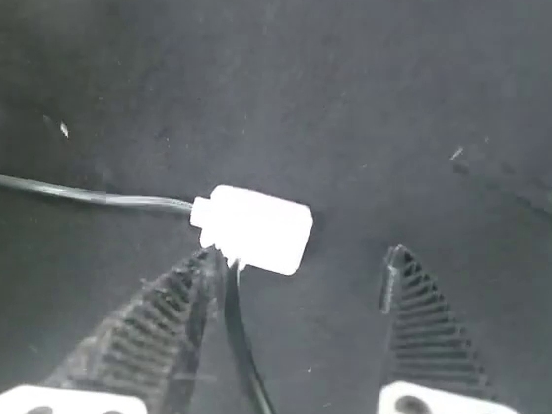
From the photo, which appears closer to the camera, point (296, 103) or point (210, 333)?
point (296, 103)

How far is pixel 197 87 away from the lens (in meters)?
0.211

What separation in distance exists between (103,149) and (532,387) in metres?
0.262

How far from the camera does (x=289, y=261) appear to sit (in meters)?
0.213

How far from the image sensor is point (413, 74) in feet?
0.702

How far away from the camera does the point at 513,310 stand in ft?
0.797

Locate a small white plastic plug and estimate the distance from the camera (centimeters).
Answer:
(252, 229), 21.0 centimeters

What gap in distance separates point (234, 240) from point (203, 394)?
0.311 ft

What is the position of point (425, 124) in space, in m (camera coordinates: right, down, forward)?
(0.072, -0.040, 0.219)

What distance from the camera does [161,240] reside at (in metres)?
0.226

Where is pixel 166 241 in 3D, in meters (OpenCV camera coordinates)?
(-0.056, 0.017, 0.226)

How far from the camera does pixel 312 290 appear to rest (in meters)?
0.235

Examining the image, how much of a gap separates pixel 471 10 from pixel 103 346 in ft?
0.688

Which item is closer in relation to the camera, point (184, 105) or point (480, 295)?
point (184, 105)

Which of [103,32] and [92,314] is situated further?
[92,314]

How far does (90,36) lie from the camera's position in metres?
0.203

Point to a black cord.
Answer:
(68, 195)

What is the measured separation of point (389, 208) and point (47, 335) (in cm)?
18.9

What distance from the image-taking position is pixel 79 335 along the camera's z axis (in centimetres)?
23.4
